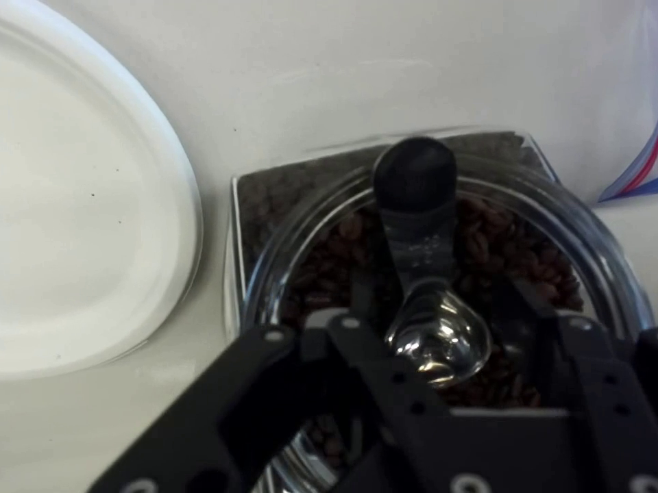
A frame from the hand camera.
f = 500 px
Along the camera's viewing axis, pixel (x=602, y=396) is 9.0 cm out.
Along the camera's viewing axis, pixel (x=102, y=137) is 25.5 cm out.
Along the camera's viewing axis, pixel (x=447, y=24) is 25.0 cm out.
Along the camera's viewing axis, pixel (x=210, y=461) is 8.3 cm out.
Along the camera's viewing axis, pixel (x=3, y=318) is 30.2 cm out.
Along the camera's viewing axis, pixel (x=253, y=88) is 25.5 cm out.
